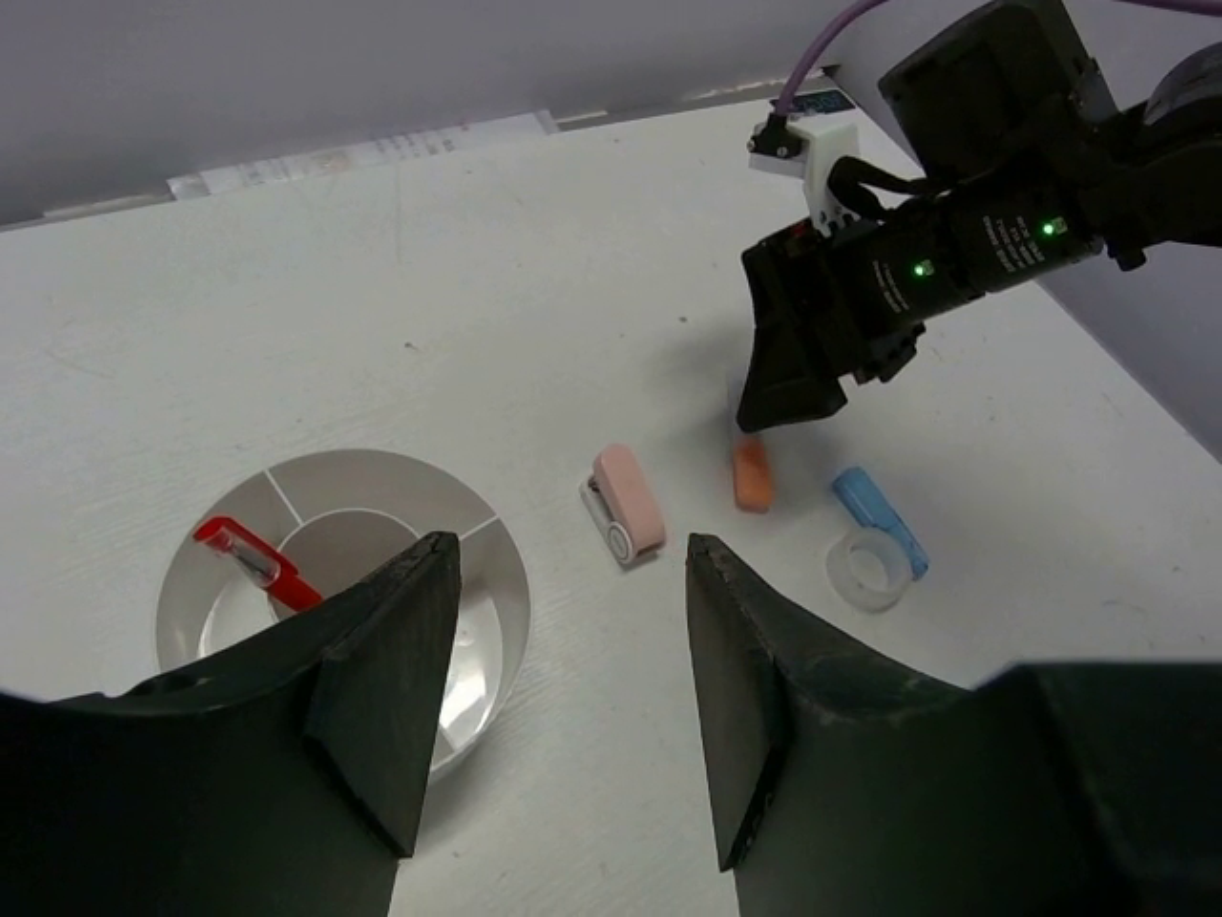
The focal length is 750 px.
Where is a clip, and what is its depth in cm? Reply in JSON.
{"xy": [617, 495], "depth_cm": 43.4}
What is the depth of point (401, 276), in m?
0.52
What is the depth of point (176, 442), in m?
0.42
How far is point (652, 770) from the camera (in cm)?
39.4
